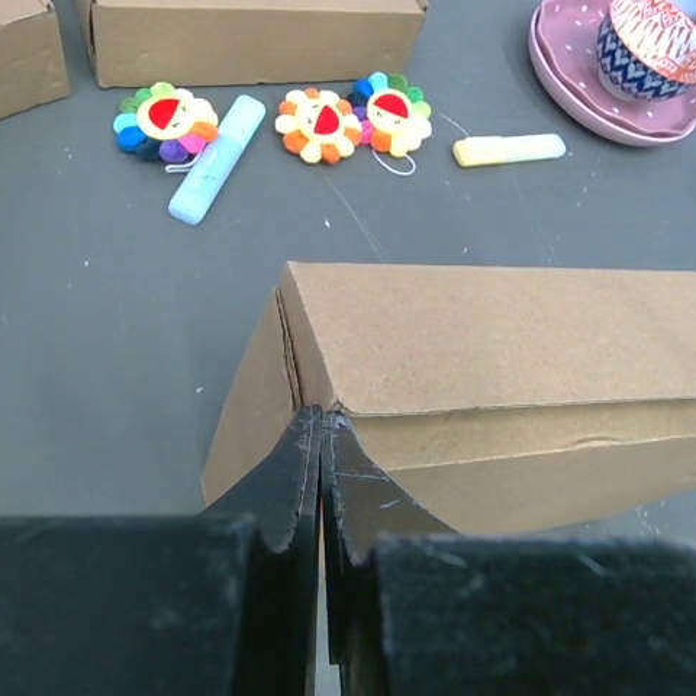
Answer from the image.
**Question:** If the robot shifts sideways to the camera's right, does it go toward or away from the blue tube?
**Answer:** Away from.

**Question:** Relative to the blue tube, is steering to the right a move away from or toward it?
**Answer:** Away from.

